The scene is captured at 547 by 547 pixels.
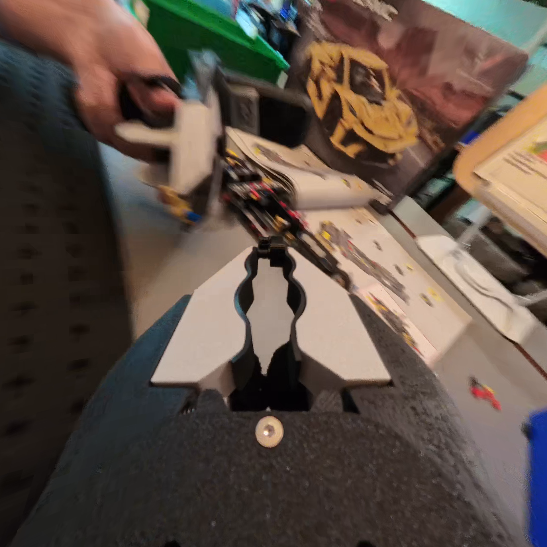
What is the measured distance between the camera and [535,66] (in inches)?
108.55

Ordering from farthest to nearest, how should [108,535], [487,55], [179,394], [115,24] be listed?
[487,55], [115,24], [179,394], [108,535]

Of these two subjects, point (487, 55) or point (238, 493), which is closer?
point (238, 493)

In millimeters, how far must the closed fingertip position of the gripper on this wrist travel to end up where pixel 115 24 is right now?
211

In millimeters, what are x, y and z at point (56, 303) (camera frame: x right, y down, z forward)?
(-134, 18, 142)

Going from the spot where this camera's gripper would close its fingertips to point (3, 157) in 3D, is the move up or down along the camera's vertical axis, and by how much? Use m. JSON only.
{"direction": "up", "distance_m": 0.079}

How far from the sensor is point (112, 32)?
0.567ft

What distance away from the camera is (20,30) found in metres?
0.186

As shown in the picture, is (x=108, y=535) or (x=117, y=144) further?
(x=117, y=144)

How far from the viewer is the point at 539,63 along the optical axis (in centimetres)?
279.3

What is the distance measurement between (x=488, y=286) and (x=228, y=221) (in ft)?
1.624

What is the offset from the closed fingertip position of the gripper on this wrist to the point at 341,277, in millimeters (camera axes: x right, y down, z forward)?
(80, 19, 113)

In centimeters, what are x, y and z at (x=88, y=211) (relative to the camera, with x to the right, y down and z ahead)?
(-15.2, -5.1, 18.9)

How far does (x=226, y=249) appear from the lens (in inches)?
9.90

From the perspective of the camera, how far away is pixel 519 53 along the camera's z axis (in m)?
0.297

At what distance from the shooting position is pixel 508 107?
6.581 feet

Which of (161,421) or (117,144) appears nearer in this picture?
(161,421)

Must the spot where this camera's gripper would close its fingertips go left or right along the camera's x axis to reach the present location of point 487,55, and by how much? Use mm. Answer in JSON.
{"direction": "right", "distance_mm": 295}

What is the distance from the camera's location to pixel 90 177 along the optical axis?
0.212 meters

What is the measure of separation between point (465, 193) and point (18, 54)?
8.793ft

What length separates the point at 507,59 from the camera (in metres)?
0.305

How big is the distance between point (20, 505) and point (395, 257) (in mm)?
437

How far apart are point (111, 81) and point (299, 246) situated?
0.215m

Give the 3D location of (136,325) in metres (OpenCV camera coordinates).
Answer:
(-0.102, 0.039, 0.171)

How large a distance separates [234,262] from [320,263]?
161mm

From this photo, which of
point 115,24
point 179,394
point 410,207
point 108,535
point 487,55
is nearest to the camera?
point 108,535
